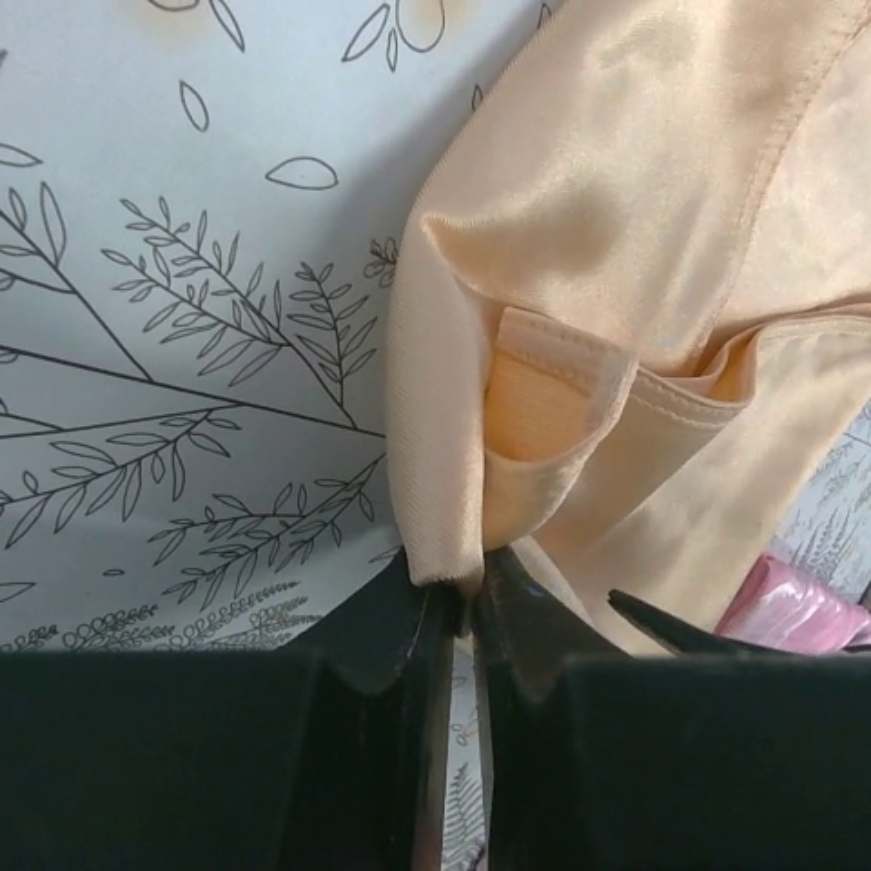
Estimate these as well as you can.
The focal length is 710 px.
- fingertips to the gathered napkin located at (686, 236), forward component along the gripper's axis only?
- 62 mm.
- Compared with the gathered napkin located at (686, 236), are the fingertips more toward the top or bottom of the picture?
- Bottom.
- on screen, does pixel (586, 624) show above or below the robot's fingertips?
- Below.
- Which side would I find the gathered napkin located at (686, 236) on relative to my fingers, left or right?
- Right.
